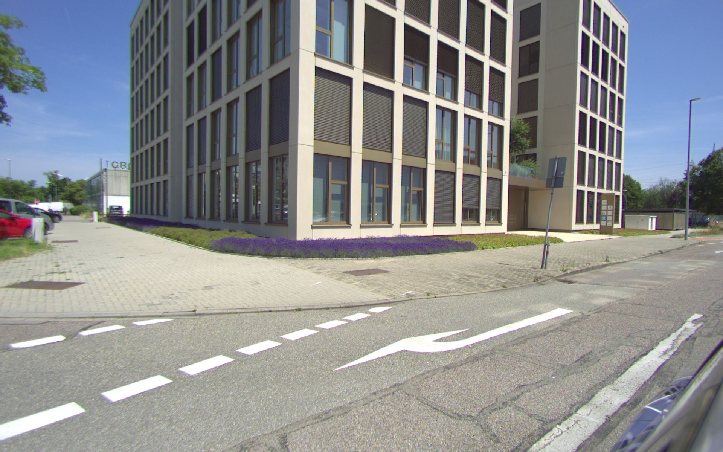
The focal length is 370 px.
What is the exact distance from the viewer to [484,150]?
78.8ft

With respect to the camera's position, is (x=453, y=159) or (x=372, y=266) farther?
(x=453, y=159)

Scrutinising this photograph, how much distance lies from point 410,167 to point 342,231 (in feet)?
18.9

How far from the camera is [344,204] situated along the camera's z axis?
1753 centimetres

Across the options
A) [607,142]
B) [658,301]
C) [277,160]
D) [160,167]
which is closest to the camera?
[658,301]

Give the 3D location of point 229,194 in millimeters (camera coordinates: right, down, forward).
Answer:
(-7442, -1501, 21828)

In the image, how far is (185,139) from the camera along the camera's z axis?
91.3 feet

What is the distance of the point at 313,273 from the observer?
9.53 metres

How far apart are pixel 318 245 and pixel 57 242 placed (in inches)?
455

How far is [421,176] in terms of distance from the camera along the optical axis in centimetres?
2089

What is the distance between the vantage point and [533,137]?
120 feet

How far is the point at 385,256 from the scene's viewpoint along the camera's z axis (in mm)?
13015

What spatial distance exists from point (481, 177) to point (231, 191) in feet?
50.8

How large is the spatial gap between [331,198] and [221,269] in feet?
26.0

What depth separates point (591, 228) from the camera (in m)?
33.2

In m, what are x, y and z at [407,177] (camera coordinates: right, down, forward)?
(2.77, -2.32, 20.31)

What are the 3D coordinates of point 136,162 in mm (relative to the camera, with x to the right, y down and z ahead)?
(-25778, -6668, 43811)

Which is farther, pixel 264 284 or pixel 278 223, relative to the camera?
pixel 278 223

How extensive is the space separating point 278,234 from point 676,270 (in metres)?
14.4

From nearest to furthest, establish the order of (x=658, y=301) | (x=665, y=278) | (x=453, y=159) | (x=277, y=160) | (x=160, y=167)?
(x=658, y=301), (x=665, y=278), (x=277, y=160), (x=453, y=159), (x=160, y=167)

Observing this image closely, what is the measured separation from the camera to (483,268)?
37.9 feet

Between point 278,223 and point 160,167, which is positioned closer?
point 278,223

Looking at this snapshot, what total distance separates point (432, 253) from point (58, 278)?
37.3 ft
